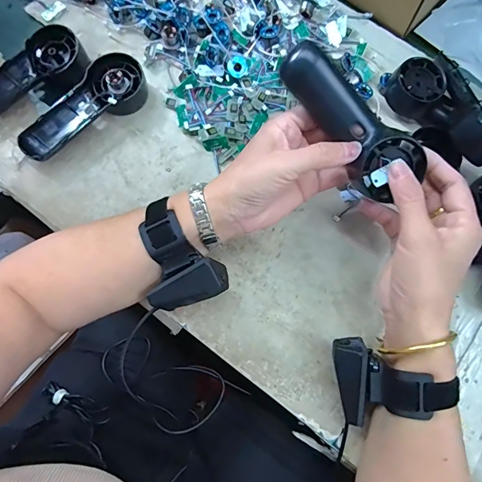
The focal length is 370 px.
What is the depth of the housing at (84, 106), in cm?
40.7
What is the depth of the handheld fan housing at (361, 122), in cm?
31.3
